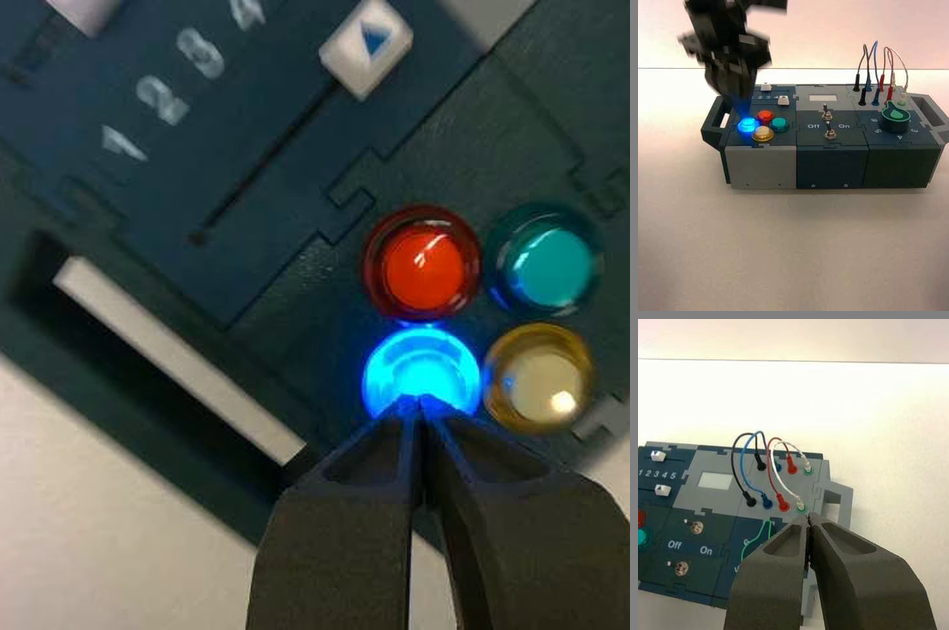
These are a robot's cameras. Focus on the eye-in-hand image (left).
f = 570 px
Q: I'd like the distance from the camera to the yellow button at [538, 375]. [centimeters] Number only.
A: 15.0
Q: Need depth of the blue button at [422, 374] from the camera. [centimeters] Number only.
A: 15.0
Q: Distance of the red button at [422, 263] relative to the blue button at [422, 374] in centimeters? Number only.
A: 3.0
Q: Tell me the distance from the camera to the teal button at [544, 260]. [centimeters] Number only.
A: 14.0
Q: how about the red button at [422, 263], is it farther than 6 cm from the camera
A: yes
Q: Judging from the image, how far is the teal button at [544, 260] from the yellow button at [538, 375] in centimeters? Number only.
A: 3.2
